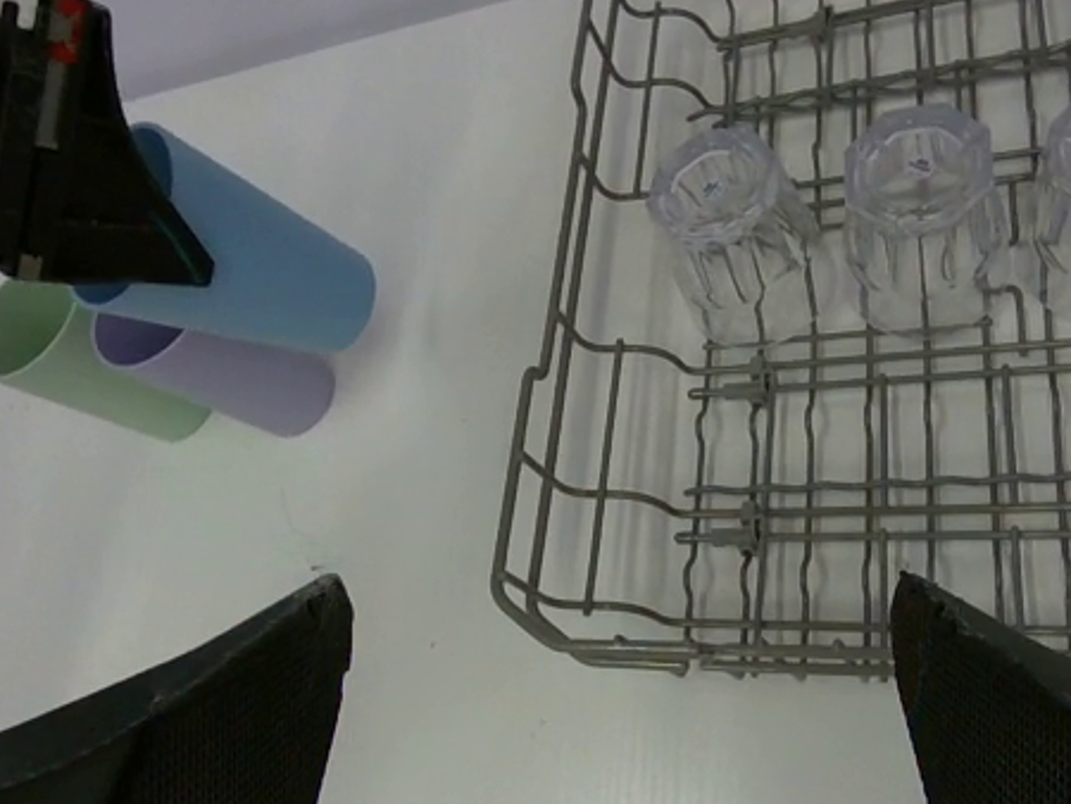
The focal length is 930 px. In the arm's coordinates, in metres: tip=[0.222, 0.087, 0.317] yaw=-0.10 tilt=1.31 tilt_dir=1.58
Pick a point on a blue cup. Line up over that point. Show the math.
Blue cup: at (289, 286)
Where the gripper would land: (872, 776)
Offset right in the image ≈ -0.237 m
Offset up in the image ≈ 0.226 m
Image right, in the arm's axes = (cos(yaw), sin(yaw)) = (cos(-0.10), sin(-0.10)) = (0.995, -0.100)
Image up, in the arm's axes = (-sin(yaw), cos(yaw)) = (0.100, 0.995)
Move = offset right × image right + offset up × image up = -0.237 × (0.995, -0.100) + 0.226 × (0.100, 0.995) = (-0.213, 0.249) m
Target = tip + move = (0.222, 0.087) + (-0.213, 0.249) = (0.009, 0.336) m
Distance to move = √((-0.213)² + 0.249²) = 0.328 m
Already lined up (within 0.02 m)? 0.328 ≥ 0.02, so no
